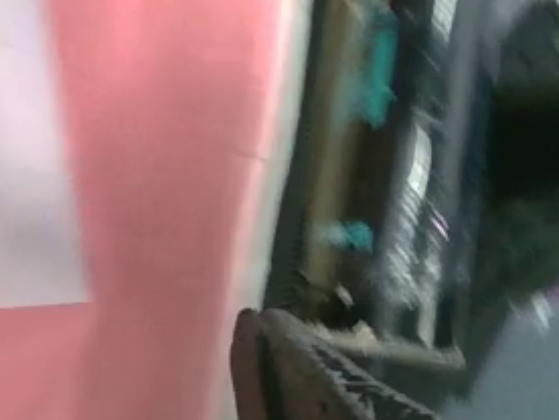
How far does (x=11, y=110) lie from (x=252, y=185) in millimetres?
57

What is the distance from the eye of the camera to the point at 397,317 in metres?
0.352

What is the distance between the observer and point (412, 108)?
0.368 metres

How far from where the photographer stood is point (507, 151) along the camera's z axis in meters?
0.449

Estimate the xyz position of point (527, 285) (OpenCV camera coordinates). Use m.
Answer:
(0.130, 0.040, 0.505)

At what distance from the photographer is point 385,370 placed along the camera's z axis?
1.355 feet

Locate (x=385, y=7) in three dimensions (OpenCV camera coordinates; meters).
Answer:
(0.042, -0.085, 0.378)

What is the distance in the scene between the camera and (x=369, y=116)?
1.205ft

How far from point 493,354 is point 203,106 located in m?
0.332

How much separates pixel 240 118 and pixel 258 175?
1.3 centimetres

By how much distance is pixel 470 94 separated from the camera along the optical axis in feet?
1.262

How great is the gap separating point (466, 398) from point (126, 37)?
331mm

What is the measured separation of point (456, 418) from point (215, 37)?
32.0 cm

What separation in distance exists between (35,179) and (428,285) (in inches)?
8.06

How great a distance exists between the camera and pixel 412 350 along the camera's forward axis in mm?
355

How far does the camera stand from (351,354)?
357mm

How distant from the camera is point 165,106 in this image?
0.194m

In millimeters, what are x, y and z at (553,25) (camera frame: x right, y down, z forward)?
(152, -105, 529)
